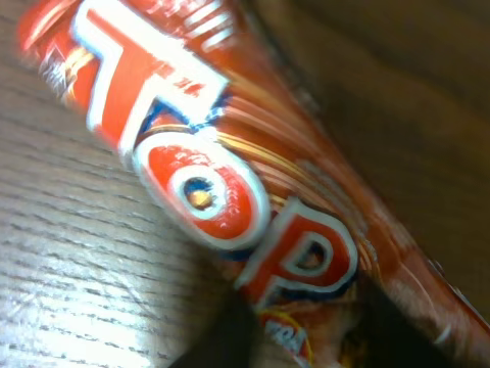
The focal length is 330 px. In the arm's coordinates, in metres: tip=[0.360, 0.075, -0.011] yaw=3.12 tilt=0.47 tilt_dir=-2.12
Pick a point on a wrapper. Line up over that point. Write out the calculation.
Wrapper: at (158, 64)
Where the gripper would land: (294, 304)
Offset right in the image: about -0.033 m
Offset up in the image: about 0.060 m
Image right, in the arm's axes = (cos(yaw), sin(yaw)) = (cos(3.12), sin(3.12)) = (-1.000, 0.022)
Image up, in the arm's axes = (-sin(yaw), cos(yaw)) = (-0.022, -1.000)
Move = offset right * image right + offset up * image up = -0.033 * (-1.000, 0.022) + 0.060 * (-0.022, -1.000) = (0.032, -0.061) m
New position = tip + move = (0.360, 0.075) + (0.032, -0.061) = (0.392, 0.014) m
Distance to move = sqrt(0.032^2 + (-0.061)^2) = 0.069 m
Lined up before moving (within 0.02 m)? 0.069 >= 0.02, so no
